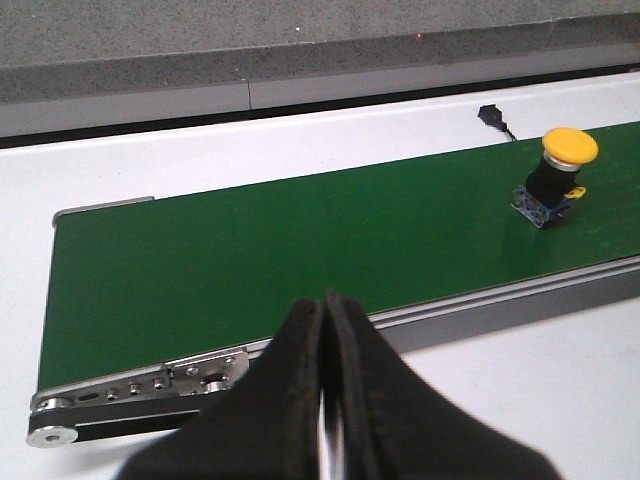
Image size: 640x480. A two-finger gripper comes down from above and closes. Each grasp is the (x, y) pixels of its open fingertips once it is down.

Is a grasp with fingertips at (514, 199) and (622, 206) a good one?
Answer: No

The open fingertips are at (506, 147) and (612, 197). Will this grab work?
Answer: Yes

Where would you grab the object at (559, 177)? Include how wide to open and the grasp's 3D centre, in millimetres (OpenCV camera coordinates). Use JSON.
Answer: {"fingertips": [[512, 149], [602, 199]], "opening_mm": 72, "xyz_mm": [172, -33, 363]}

